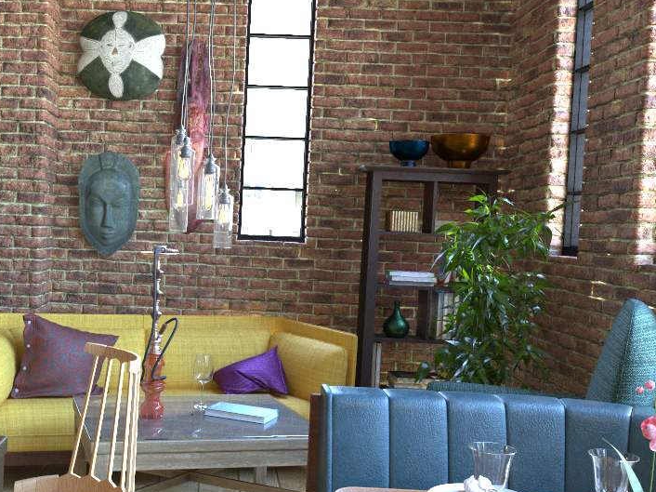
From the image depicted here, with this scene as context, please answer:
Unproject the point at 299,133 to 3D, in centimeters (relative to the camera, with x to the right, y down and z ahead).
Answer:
(-18, -69, 509)

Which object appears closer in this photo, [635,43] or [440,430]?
[440,430]

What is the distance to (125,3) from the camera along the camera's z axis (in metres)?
4.80

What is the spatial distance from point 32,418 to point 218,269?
1571 millimetres

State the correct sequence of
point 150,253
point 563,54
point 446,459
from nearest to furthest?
point 446,459 < point 150,253 < point 563,54

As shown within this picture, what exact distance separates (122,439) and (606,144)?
2429 millimetres

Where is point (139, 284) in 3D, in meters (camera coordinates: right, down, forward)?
(-1.14, 0.23, 4.86)

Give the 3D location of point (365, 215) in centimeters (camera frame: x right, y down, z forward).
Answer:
(21, -18, 491)

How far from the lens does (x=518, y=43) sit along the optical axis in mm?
4978

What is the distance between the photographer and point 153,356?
3243 millimetres

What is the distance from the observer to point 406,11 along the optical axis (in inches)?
198

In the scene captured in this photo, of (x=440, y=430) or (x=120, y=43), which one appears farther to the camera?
(x=120, y=43)

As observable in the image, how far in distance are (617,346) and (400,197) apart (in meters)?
2.31

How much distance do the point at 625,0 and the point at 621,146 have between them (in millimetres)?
614

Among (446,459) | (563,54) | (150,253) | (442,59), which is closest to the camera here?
(446,459)

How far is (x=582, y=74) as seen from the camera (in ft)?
14.6

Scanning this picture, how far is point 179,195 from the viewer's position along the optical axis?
3.23 meters

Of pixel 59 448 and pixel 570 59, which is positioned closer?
pixel 59 448

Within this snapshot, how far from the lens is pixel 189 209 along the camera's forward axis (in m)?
4.83

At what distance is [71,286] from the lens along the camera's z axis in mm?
4805

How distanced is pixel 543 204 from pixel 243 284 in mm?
1723

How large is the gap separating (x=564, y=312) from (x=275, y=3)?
247 centimetres

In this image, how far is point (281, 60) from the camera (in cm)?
506
